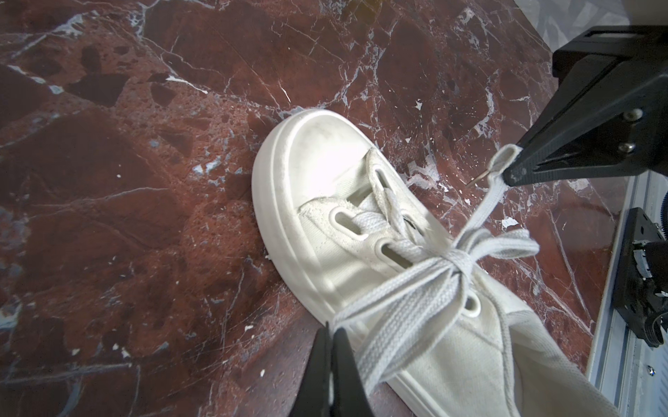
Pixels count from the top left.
When you look at this picture and think about how far things are from the camera, which would you say is nearer, pixel (x=260, y=73) or pixel (x=268, y=352)? pixel (x=268, y=352)
